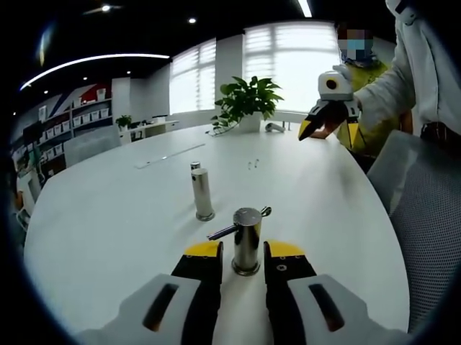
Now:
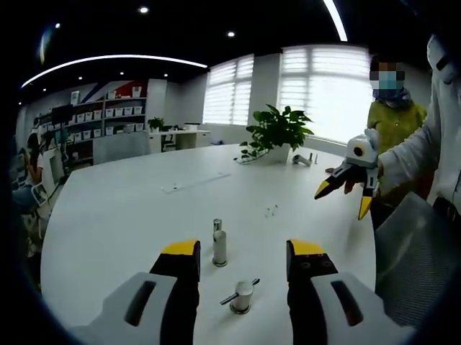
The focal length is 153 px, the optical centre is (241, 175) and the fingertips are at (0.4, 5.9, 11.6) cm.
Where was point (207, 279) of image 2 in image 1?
[192, 237]
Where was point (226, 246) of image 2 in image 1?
[209, 192]
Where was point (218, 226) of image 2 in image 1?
[197, 169]
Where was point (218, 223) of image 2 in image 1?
[196, 164]
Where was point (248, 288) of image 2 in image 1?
[253, 216]
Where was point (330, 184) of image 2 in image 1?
[311, 122]
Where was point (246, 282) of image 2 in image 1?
[250, 211]
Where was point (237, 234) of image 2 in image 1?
[221, 187]
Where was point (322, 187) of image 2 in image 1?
[303, 127]
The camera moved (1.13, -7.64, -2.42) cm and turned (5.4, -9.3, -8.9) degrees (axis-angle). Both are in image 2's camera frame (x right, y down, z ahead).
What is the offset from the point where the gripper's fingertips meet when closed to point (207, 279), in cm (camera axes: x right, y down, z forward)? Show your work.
In image 1: (192, 237)
Lens distortion: too large to triangulate
Estimated depth ≈ 18.4 cm
Right of the camera ≈ -5.1 cm
Down from the camera ≈ 15.7 cm
From the fingertips = (right, down, depth) - fingertips = (-5.1, 15.7, 18.4) - (0.4, 5.9, 11.6) = (-5.5, 9.8, 6.8) cm
If I closed now, would that point be between the fingertips? no
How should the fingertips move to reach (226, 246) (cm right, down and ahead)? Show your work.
In image 1: (209, 192)
Lens distortion: too large to triangulate
Estimated depth ≈ 21.0 cm
Right of the camera ≈ -2.3 cm
Down from the camera ≈ 10.7 cm
From the fingertips = (right, down, depth) - fingertips = (-2.3, 10.7, 21.0) - (0.4, 5.9, 11.6) = (-2.7, 4.8, 9.4) cm
If I closed now, would that point be between the fingertips? no
